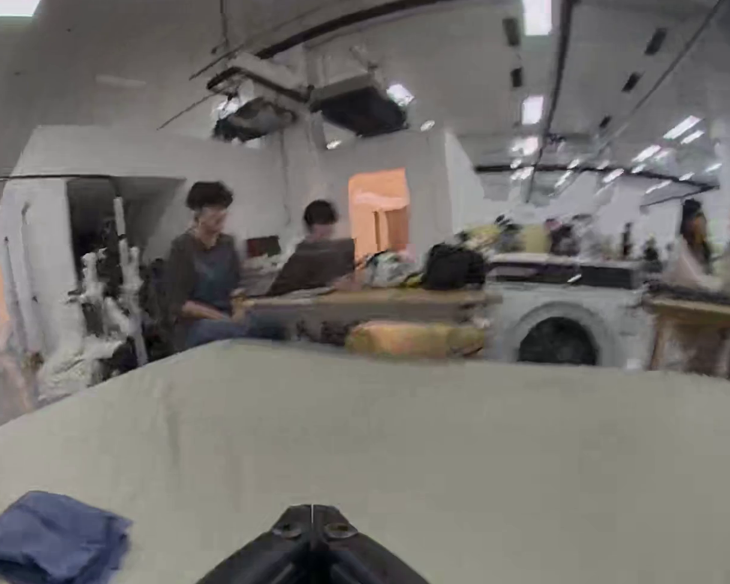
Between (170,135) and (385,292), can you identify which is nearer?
(385,292)

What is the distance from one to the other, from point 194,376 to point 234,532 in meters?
0.684

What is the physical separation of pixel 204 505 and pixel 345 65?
795.3cm

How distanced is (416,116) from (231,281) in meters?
7.402

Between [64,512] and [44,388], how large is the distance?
3587mm

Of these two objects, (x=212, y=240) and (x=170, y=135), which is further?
(x=170, y=135)

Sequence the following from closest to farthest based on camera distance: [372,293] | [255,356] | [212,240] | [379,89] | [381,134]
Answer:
[255,356]
[372,293]
[212,240]
[379,89]
[381,134]

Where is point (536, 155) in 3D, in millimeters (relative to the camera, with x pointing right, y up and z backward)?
(4059, 3323, -7188)

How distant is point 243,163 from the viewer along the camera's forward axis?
5.664m

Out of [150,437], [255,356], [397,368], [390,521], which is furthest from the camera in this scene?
[255,356]

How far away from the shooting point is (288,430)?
591 mm

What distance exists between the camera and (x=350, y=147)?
20.970 ft

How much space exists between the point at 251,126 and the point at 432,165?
327.7 cm

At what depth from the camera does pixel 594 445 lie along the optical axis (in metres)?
0.482

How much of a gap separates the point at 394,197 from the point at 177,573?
6.473 meters

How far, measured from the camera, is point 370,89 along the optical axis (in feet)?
15.527

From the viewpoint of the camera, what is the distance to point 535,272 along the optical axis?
117.1 centimetres

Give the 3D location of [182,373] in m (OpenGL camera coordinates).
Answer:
(-0.564, -0.238, -0.931)

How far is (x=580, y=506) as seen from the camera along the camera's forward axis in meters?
0.343

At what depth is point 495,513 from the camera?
35.6 centimetres

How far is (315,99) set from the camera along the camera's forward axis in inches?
194.39

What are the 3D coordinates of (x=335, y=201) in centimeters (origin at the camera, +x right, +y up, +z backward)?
(-54.8, 179.5, -662.9)

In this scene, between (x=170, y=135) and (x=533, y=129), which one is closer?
(x=170, y=135)
